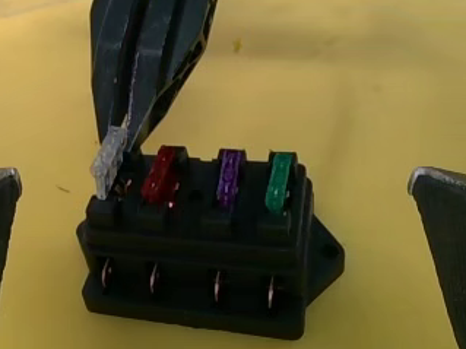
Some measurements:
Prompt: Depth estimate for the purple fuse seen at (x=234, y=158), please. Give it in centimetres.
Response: 16.1 cm.

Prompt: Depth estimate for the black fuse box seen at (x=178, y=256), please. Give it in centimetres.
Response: 15.9 cm.

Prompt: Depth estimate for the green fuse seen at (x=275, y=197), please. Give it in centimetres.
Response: 15.1 cm.

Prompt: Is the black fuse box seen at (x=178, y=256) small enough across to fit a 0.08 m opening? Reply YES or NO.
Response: YES.

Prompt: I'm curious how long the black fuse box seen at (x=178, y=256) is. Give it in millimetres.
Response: 76 mm.

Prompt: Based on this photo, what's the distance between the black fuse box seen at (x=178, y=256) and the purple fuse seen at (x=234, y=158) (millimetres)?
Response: 31 mm.

